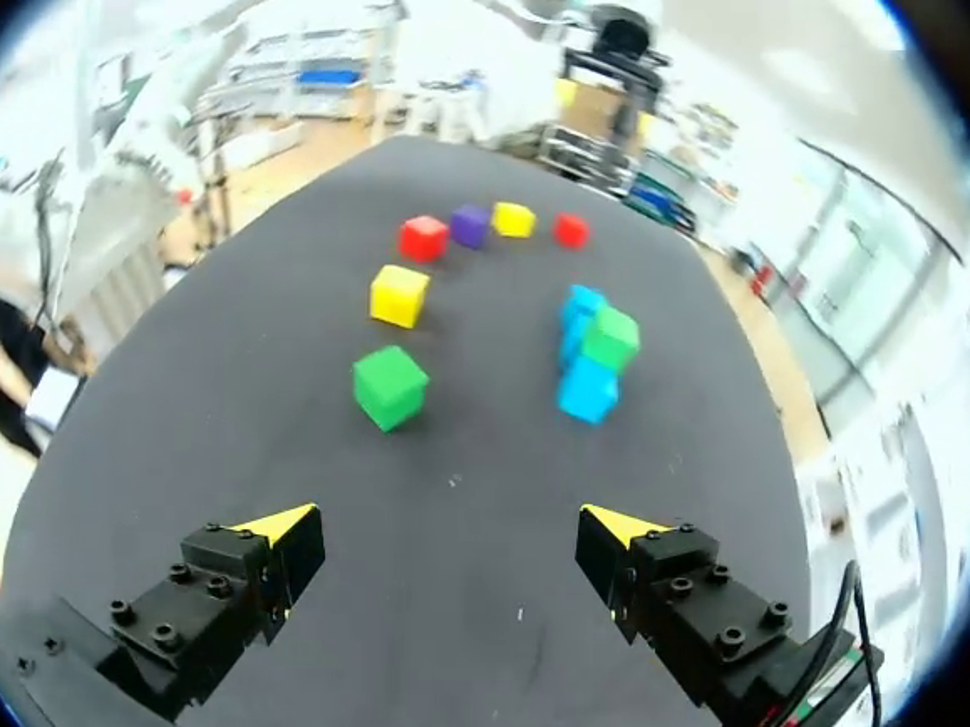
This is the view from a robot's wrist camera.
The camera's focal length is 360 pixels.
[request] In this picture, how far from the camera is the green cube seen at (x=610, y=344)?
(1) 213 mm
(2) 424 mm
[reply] (1) 213 mm
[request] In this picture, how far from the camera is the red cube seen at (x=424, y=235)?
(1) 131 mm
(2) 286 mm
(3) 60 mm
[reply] (2) 286 mm
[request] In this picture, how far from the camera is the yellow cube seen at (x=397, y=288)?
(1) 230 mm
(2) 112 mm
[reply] (1) 230 mm
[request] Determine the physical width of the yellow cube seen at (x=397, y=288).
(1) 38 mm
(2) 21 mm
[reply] (1) 38 mm
